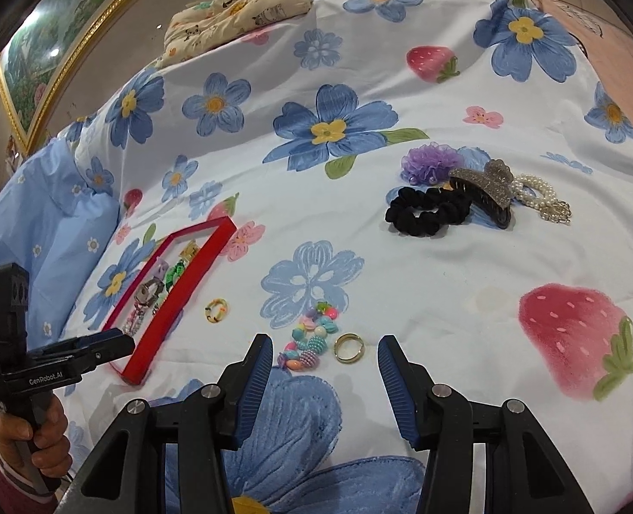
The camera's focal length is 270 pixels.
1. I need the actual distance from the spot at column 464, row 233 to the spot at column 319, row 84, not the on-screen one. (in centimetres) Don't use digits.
Forty-eight centimetres.
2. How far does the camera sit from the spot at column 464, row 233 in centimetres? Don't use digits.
Twenty-two centimetres.
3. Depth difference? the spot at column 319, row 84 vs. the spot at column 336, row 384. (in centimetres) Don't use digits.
Thirty-three centimetres.
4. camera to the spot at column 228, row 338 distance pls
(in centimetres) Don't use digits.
Twenty-five centimetres.
